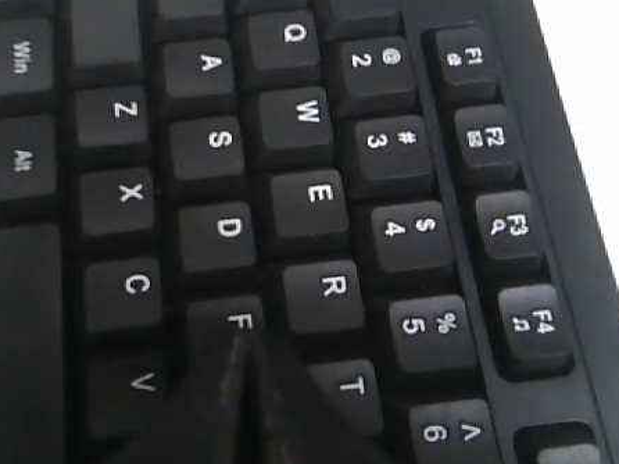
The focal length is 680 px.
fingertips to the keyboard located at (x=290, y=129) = 59 mm
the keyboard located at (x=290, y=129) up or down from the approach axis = up
